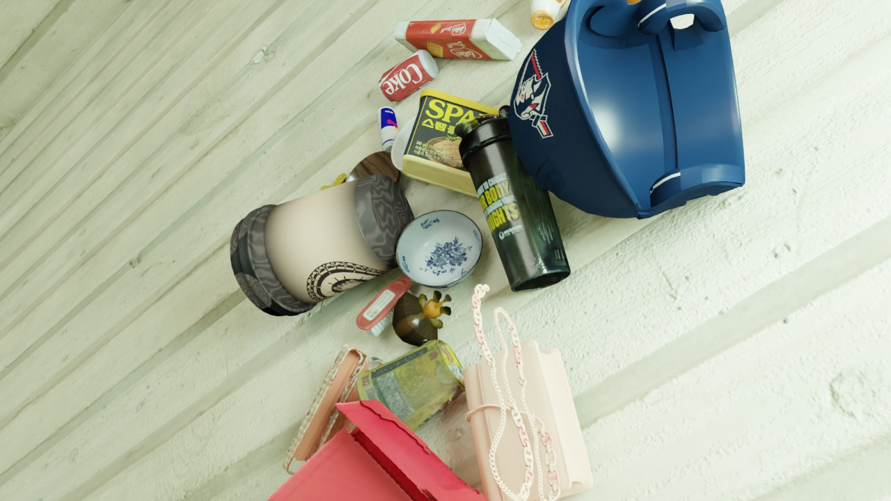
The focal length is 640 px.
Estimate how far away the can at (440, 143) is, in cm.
87.1
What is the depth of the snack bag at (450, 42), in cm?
103.0
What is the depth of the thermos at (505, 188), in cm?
76.2
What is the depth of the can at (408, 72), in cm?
108.2
